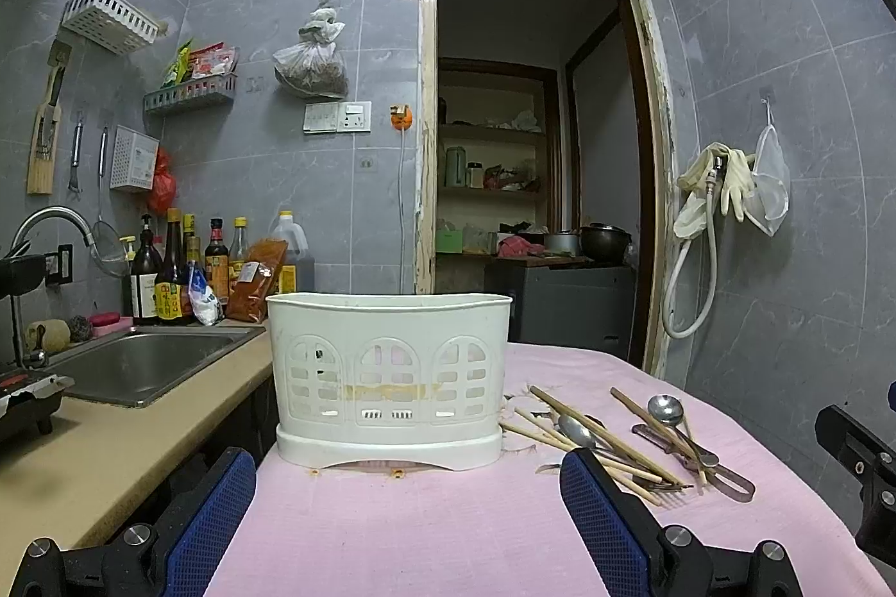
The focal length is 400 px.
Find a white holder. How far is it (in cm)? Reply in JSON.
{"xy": [389, 378], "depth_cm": 27.6}
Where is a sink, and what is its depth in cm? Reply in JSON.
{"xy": [145, 359], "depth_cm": 71.6}
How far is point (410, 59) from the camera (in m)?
0.834
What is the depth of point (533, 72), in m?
1.859
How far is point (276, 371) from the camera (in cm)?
29.6
